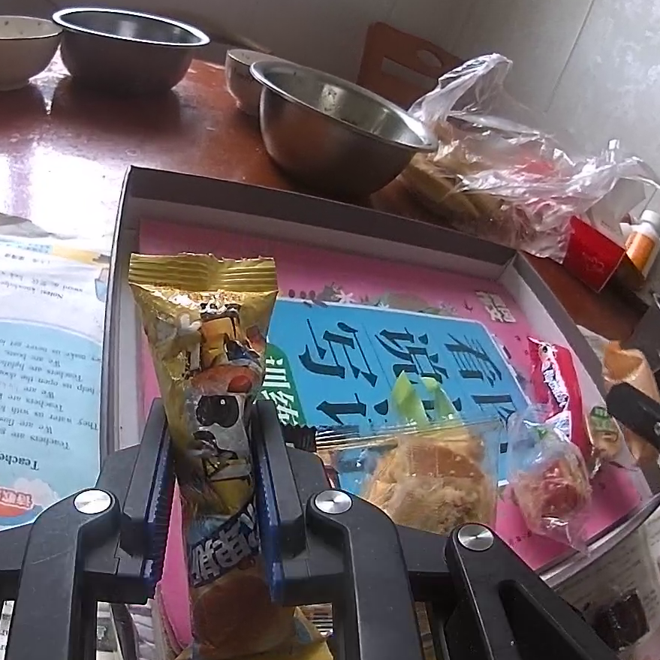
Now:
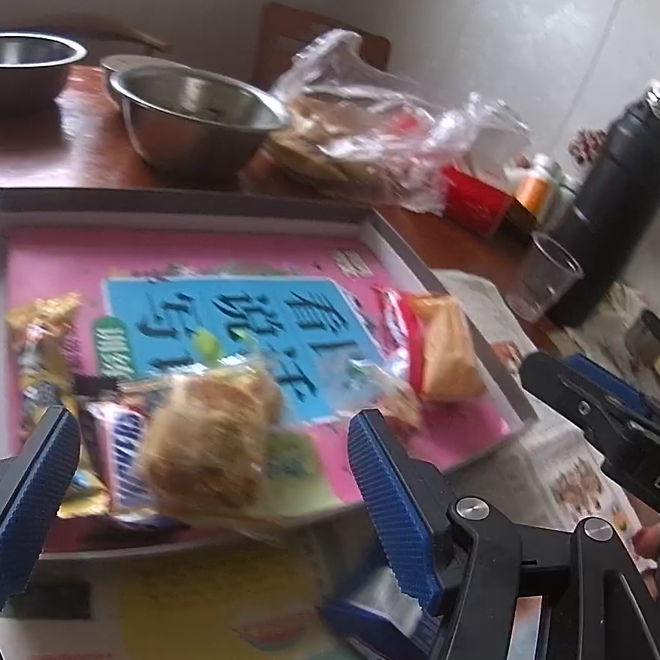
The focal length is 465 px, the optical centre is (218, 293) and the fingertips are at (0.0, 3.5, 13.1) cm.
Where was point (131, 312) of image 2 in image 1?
[289, 339]
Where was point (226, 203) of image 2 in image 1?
[380, 224]
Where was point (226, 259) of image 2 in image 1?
[377, 287]
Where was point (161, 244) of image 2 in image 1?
[307, 261]
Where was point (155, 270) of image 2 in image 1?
[308, 291]
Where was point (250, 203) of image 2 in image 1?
[404, 227]
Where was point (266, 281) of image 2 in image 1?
[422, 317]
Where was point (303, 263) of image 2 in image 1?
[454, 301]
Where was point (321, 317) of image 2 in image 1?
[478, 365]
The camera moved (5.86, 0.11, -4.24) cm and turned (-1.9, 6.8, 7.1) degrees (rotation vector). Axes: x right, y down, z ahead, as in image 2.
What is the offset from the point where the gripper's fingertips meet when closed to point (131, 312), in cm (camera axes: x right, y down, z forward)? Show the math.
In image 1: (289, 339)
Lens distortion: small
With the camera's turn undone = (289, 339) rotated by (1.9, -6.8, -7.1) degrees = (237, 317)
Shift in x = 237 - 131 = 106 px
Pixels from centre = 237 - 218 = 19 px
Depth = (focal length × move right - pixels from centre × move ahead) / shift = (465 × 5.86 - 19 × (-4.24)) / 106 = (2724.9 - (-80.56)) / 106 = 2805.46 / 106 = 26.5 cm
Right of the camera = (x - centre x) × depth / focal length = (131 - 218) × 26.5 / 465 = -5.0 cm
Down from the camera = (y - centre y) × depth / focal length = (312 - 293) × 26.5 / 465 = 1.1 cm
Offset = (right, down, depth) - fingertips = (-5.0, 1.1, 26.5) - (0.0, 3.5, 13.1) = (-5.0, -2.4, 13.4) cm
Between the fingers? no
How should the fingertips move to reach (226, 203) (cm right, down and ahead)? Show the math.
In image 1: (380, 224)
Lens distortion: too large to triangulate
Depth ≈ 33.2 cm
Right of the camera = (x - centre x) × depth / focal length = (226 - 218) × 33.2 / 465 = 0.6 cm
Down from the camera = (y - centre y) × depth / focal length = (203 - 293) × 33.2 / 465 = -6.4 cm
Offset = (right, down, depth) - fingertips = (0.6, -6.4, 33.2) - (0.0, 3.5, 13.1) = (0.6, -9.9, 20.1) cm
Between the fingers? no
